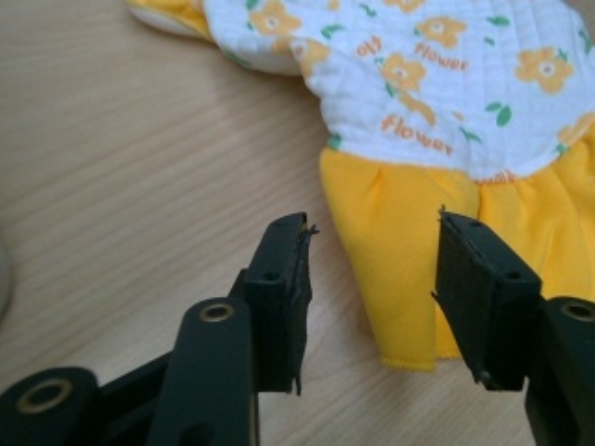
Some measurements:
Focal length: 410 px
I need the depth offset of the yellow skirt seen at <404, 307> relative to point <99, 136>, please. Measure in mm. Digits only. -85
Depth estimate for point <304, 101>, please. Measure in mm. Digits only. 212
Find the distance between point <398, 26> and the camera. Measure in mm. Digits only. 223
